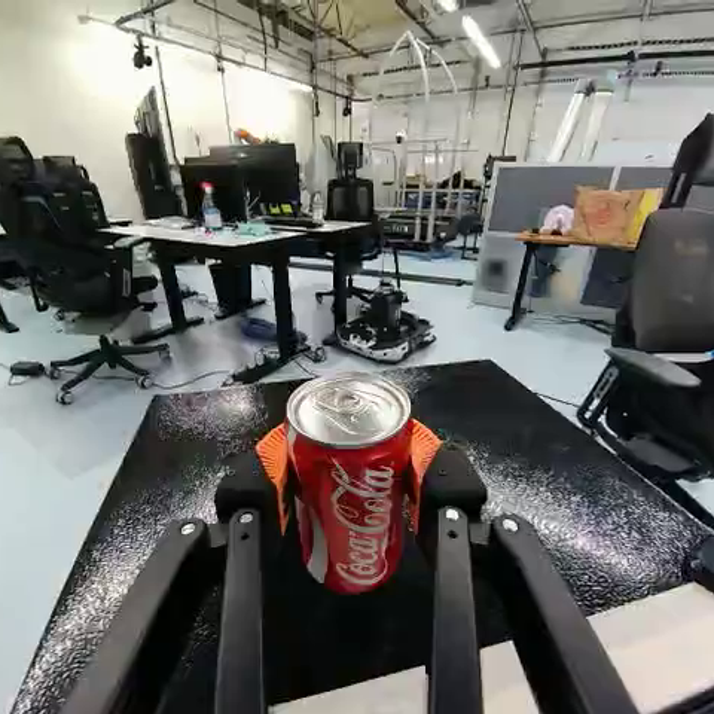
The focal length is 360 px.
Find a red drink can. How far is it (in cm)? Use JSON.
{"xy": [347, 423], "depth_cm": 15.2}
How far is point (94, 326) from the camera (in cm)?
189.7
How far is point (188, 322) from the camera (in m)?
2.952
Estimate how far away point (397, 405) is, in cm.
16.2
